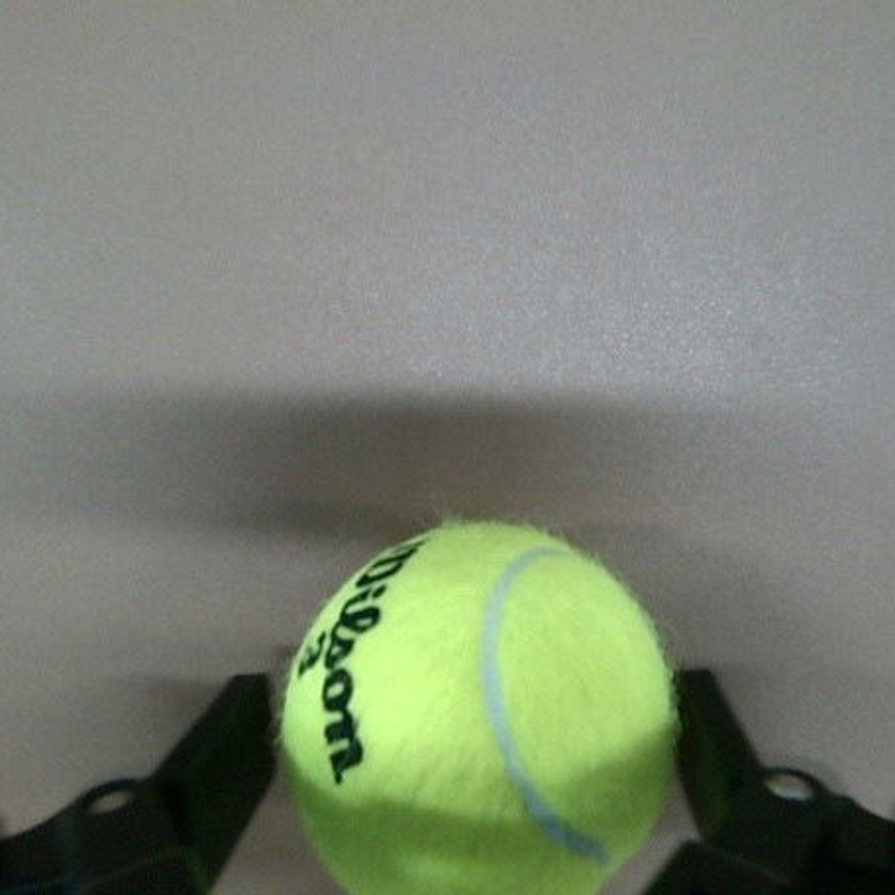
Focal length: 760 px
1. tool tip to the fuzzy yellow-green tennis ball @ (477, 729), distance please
5.6 centimetres
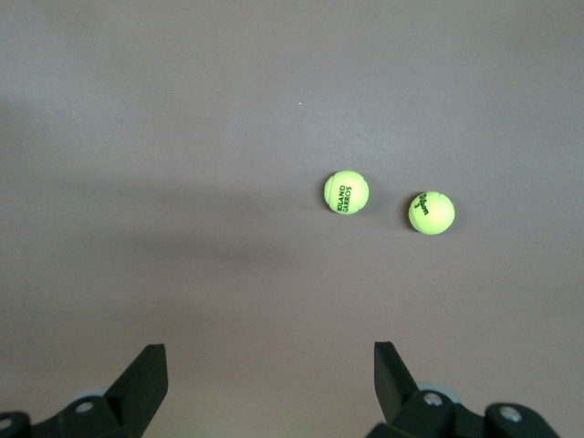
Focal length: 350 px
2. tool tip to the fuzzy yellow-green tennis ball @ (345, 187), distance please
38.8 centimetres
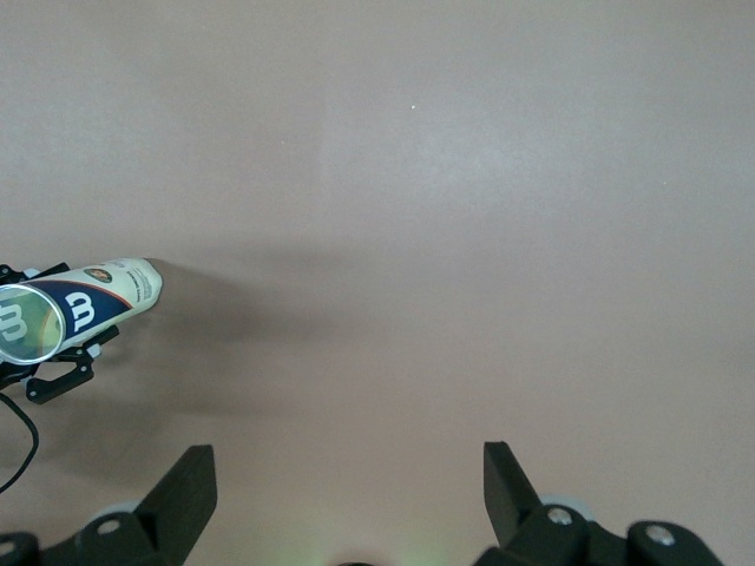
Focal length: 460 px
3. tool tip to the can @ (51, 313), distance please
41.3 centimetres
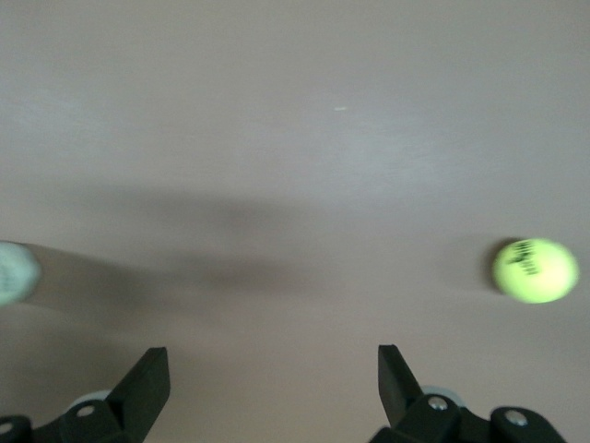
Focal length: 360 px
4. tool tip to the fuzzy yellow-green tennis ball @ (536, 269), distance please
31.7 centimetres
